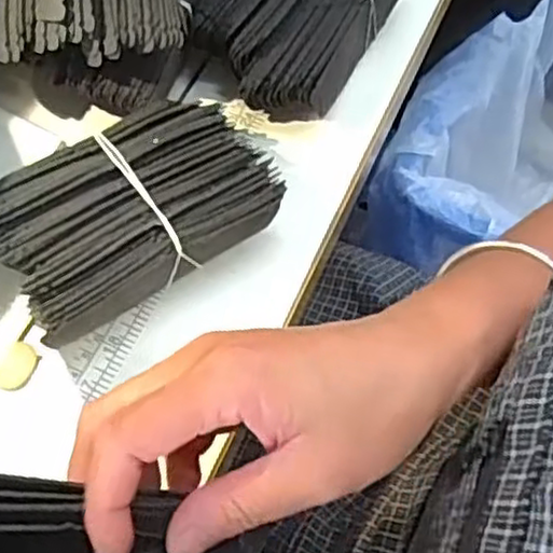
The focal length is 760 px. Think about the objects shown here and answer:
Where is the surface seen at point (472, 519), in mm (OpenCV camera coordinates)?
(58, 72, 239)

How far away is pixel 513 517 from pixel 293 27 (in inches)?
10.64

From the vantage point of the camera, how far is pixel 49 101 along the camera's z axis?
41.7 cm

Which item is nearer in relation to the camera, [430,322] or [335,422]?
[335,422]

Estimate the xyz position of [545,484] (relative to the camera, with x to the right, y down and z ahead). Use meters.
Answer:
(0.073, 0.056, 0.218)

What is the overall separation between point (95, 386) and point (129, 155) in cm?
10.9

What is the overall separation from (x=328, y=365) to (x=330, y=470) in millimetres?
33

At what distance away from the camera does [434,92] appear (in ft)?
2.171

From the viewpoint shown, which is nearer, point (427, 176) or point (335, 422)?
point (335, 422)

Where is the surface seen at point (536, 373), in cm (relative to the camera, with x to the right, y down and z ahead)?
(8.0, 3.0, 24.5)

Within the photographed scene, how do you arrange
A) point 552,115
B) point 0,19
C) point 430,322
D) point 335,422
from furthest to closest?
point 552,115 > point 0,19 > point 430,322 > point 335,422

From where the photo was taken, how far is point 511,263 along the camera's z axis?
0.332m

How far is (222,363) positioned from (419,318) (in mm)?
83

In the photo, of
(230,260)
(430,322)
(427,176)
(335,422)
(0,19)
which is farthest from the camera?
(427,176)

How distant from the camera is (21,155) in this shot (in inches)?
15.26

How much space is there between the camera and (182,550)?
25.8 cm

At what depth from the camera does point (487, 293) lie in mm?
309

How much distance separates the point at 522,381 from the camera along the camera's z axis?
251 mm

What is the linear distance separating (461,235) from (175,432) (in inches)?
16.99

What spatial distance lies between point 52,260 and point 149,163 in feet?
0.213

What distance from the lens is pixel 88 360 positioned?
0.361 meters

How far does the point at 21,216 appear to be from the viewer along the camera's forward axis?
331 mm

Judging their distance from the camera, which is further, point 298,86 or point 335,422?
point 298,86
